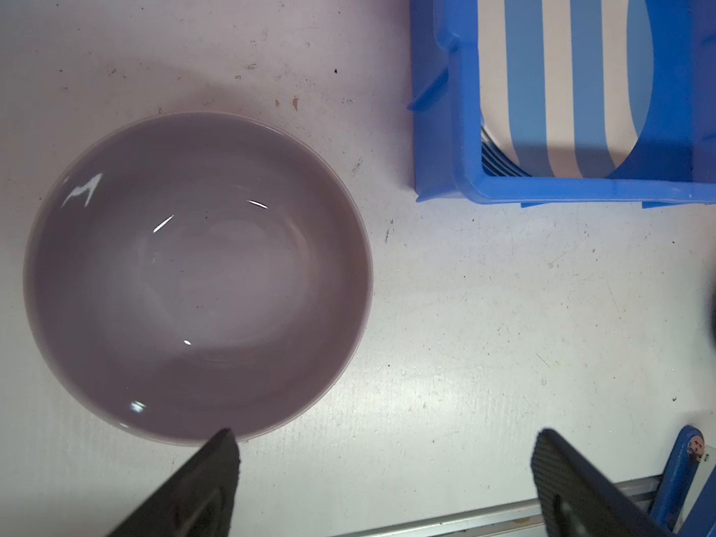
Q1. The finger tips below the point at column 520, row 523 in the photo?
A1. no

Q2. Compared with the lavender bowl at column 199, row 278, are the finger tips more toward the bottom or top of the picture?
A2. bottom

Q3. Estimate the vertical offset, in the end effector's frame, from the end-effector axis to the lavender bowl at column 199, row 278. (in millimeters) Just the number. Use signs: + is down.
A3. 26

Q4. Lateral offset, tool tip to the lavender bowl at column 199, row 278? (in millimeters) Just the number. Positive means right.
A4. -121

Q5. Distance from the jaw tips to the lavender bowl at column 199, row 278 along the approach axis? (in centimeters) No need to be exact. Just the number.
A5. 14

